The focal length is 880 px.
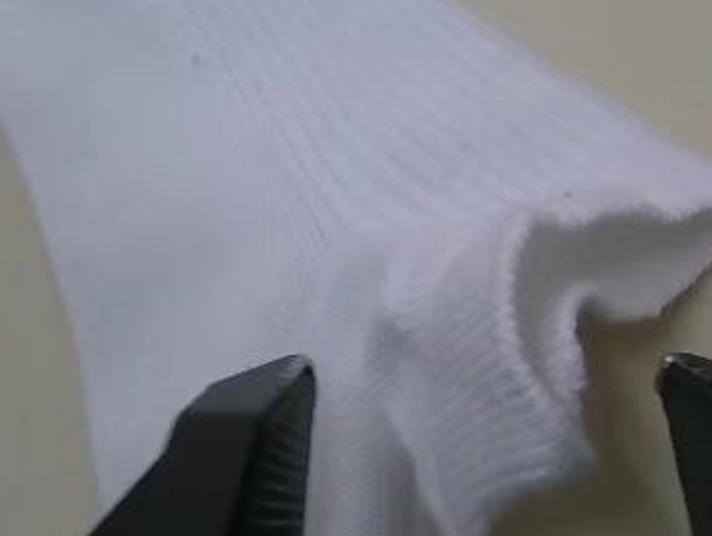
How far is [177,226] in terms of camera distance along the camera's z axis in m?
0.15

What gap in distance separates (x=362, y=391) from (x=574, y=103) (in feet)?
0.17

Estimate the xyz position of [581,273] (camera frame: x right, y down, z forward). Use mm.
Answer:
(24, 1, 90)

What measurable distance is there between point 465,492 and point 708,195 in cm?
4.9

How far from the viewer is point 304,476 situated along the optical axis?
0.08 m

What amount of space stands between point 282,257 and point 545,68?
0.05 m

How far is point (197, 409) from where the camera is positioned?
7.7cm

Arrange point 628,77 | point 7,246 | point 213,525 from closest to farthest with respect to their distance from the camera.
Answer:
point 213,525
point 628,77
point 7,246

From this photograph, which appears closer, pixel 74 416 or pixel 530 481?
pixel 530 481

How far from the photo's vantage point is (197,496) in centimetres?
6.8

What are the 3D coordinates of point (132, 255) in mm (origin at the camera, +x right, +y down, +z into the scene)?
(-37, -2, 149)

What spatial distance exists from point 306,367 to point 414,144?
5.8cm

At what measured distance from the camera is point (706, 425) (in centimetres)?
8.1

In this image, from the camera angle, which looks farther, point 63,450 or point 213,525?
point 63,450

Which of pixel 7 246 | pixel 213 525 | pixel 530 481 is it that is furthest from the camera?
pixel 7 246

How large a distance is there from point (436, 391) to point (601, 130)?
5.2cm

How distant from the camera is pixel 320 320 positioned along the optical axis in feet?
0.37

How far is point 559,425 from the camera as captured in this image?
8.4 centimetres

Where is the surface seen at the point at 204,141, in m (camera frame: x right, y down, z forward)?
(-0.026, -0.022, 0.153)

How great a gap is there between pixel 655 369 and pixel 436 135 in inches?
1.92

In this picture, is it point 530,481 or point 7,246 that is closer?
point 530,481

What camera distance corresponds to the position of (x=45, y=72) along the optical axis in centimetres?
17.8

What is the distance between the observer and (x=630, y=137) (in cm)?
11.9
